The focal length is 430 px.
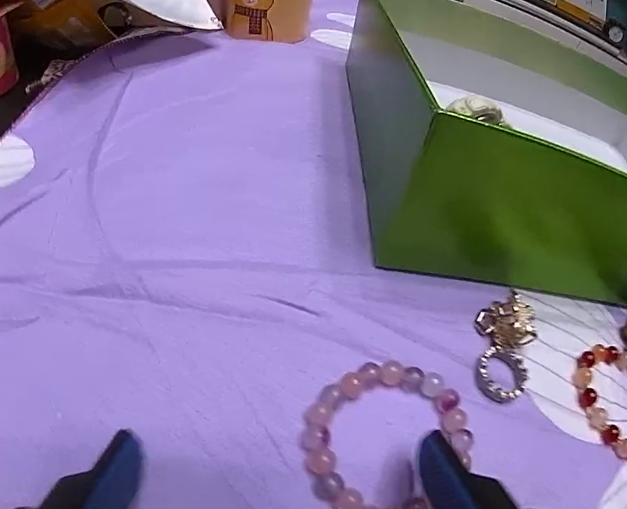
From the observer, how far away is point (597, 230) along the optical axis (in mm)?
149

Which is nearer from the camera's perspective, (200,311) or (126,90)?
(200,311)

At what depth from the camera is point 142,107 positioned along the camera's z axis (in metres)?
0.227

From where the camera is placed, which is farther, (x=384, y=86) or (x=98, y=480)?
(x=384, y=86)

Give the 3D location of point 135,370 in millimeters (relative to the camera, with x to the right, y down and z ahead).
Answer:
(-57, 36, 125)

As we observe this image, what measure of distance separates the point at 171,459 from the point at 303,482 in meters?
0.039

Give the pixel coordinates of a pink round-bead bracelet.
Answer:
(384, 443)

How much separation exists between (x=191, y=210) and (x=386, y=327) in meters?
0.093

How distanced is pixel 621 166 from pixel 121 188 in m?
0.391

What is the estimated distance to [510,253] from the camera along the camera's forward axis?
0.530ft

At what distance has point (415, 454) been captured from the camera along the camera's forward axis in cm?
12.2

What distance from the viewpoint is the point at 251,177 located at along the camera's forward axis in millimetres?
195

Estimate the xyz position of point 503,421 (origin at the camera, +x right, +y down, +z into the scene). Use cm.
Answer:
(7.0, 5.7, 13.5)

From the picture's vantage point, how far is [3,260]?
0.143 metres

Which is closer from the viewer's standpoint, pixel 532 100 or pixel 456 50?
pixel 456 50

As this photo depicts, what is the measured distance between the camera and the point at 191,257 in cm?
15.9

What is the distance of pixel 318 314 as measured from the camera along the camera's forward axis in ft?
0.497

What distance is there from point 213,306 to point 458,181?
9.4 centimetres
